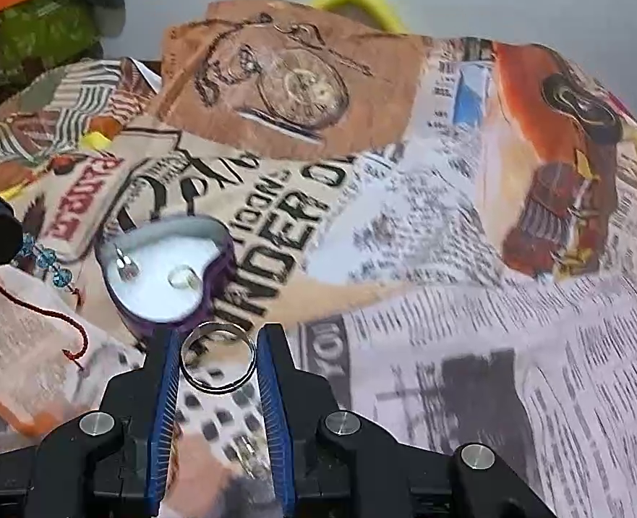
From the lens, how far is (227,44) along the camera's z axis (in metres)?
0.582

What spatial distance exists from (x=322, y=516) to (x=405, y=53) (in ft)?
2.523

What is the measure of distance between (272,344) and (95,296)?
0.855 ft

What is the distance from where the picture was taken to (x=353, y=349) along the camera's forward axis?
251mm

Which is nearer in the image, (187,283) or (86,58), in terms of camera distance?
(187,283)

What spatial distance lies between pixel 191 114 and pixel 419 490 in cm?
57.8

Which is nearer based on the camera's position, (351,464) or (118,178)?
(351,464)

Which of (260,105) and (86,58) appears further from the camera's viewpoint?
(86,58)

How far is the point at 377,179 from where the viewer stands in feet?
1.370

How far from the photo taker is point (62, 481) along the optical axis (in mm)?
57

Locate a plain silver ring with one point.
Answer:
(216, 357)

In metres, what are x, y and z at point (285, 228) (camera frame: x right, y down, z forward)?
(-0.027, -0.024, 0.365)

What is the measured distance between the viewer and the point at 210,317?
0.991 feet

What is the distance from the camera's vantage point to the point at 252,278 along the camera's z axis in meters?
0.337

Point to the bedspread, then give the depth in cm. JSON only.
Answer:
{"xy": [479, 330], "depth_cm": 27.6}

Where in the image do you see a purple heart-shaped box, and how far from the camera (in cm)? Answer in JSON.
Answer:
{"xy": [218, 268], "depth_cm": 31.1}

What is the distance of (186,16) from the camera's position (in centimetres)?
142.8

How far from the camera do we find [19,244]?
0.118 m

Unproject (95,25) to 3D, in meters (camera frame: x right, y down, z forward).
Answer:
(-0.879, -0.971, 1.491)

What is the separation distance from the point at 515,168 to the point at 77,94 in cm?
98.8
